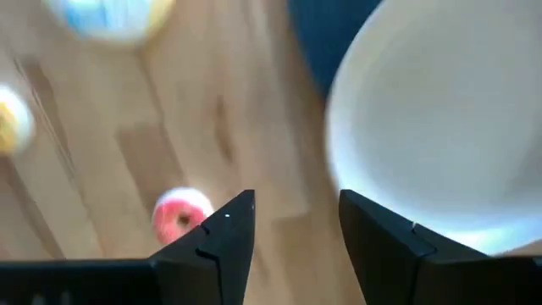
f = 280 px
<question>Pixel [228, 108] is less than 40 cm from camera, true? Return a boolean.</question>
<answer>true</answer>
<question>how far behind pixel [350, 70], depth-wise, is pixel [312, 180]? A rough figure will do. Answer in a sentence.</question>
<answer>Pixel [312, 180] is farther from the camera than pixel [350, 70] by 5 cm.</answer>
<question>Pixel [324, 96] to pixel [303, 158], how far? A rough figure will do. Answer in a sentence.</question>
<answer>As the crow flies, pixel [324, 96] to pixel [303, 158] is 5 cm.</answer>
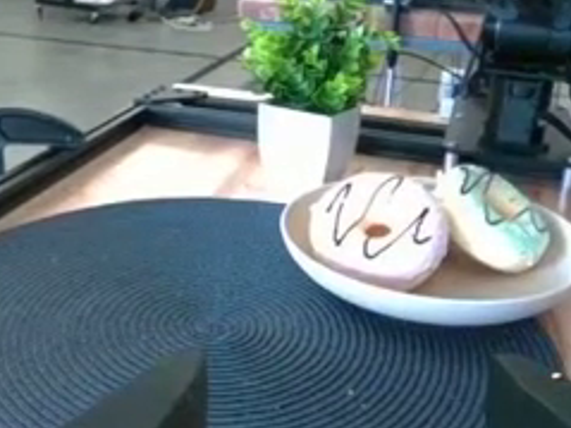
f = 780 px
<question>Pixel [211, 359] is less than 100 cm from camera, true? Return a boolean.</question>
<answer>true</answer>
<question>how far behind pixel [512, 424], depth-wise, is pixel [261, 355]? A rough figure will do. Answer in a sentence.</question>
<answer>Pixel [261, 355] is farther from the camera than pixel [512, 424] by 32 cm.</answer>
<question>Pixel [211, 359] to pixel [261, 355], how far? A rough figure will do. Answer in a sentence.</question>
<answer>As the crow flies, pixel [211, 359] to pixel [261, 355] is 3 cm.</answer>
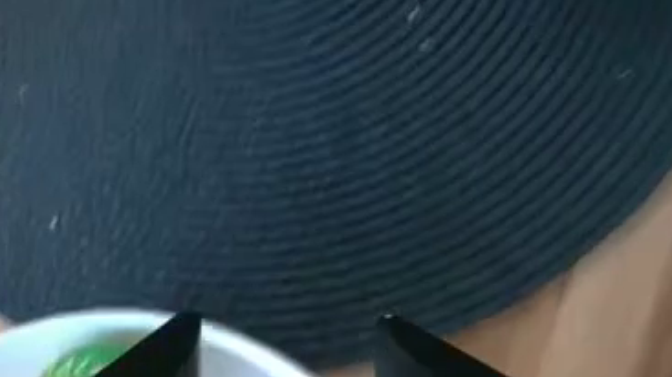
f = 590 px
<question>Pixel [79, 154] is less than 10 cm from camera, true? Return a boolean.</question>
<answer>false</answer>
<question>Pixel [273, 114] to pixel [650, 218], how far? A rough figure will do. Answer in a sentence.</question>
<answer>As the crow flies, pixel [273, 114] to pixel [650, 218] is 13 cm.</answer>
